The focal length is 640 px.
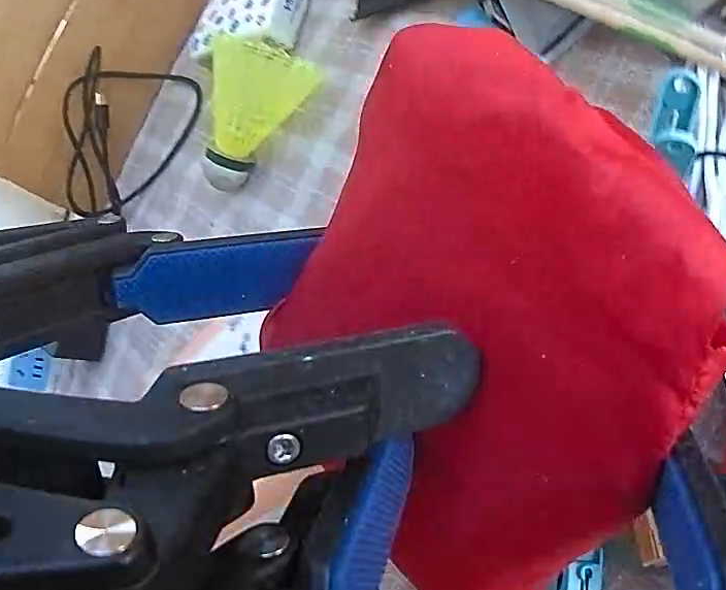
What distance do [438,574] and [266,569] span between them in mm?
57

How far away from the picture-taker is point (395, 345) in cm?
9.0

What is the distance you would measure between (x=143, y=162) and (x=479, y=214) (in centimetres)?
33.9

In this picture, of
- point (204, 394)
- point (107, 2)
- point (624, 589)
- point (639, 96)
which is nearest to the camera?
point (204, 394)

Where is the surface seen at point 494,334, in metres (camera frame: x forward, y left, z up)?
(0.099, -0.021, -0.006)

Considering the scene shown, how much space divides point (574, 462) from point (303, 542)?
46 millimetres

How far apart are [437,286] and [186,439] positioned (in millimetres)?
50

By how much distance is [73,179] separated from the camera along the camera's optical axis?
393 mm

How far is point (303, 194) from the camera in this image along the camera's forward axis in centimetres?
28.5

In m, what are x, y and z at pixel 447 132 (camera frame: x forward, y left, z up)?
(0.100, -0.013, 0.026)

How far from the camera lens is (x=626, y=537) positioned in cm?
17.0

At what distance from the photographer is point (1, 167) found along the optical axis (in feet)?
1.210

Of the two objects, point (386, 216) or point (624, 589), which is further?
point (624, 589)

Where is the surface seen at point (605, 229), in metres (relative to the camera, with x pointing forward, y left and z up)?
(0.088, -0.035, 0.010)

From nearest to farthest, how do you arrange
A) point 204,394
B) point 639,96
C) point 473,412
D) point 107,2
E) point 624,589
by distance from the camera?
point 204,394 < point 473,412 < point 624,589 < point 639,96 < point 107,2

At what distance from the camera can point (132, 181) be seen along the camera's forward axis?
39.2 cm

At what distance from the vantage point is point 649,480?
9.1cm

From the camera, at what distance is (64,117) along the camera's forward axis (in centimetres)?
37.6

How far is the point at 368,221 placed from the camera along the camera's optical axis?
110 mm

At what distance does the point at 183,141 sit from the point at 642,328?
327mm

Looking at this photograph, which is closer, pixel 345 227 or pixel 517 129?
pixel 517 129

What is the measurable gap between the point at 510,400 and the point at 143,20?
15.08 inches
